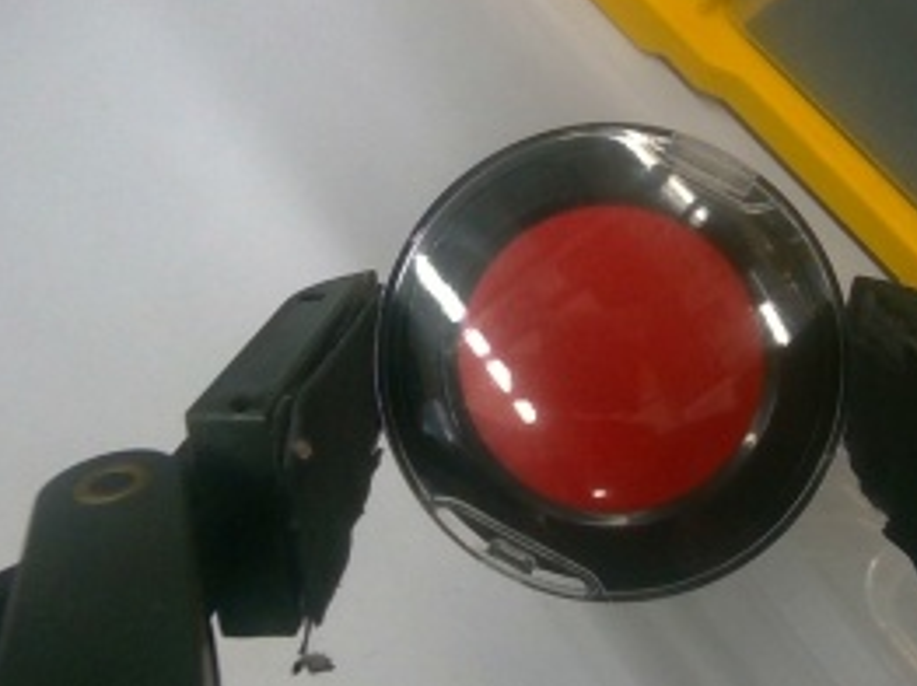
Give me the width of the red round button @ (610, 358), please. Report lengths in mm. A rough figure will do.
From the image, the width of the red round button @ (610, 358) is estimated at 34 mm.
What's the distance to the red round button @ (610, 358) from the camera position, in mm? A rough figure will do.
From the lens, the red round button @ (610, 358) is about 83 mm away.
